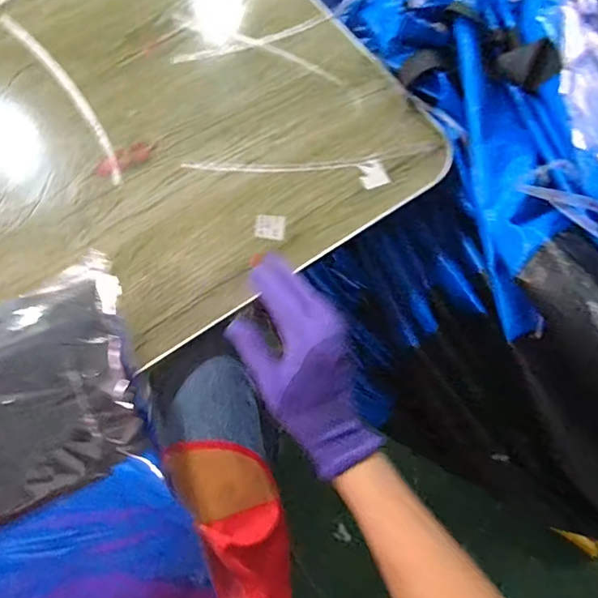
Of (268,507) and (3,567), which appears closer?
(3,567)

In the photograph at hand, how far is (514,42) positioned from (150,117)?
414mm

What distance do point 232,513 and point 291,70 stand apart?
508mm

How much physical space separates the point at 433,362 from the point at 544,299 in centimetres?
21.7

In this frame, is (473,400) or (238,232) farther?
(473,400)

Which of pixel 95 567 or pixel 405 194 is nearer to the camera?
pixel 95 567

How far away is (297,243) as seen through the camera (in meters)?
0.525

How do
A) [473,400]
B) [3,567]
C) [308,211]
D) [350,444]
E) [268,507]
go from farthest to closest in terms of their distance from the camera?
1. [473,400]
2. [308,211]
3. [268,507]
4. [350,444]
5. [3,567]

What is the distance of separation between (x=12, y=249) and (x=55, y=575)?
1.014ft

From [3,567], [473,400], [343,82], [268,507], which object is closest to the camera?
[3,567]

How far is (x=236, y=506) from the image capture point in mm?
463

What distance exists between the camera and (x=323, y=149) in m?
0.574

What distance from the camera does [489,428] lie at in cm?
67.5

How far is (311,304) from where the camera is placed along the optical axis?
420mm

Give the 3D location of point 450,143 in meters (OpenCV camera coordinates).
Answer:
(0.164, -0.180, 0.599)

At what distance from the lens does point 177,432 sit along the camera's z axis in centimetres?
46.0

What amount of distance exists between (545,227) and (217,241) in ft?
1.020

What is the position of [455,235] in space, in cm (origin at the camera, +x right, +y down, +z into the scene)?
(18.7, -8.1, 65.8)

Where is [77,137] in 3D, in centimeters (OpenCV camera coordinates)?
(-25.2, -18.5, 51.0)

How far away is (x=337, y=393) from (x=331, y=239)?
0.188 metres

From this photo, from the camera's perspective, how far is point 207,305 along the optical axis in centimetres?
48.9

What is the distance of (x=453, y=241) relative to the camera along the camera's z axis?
2.164 feet

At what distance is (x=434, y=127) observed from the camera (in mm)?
608
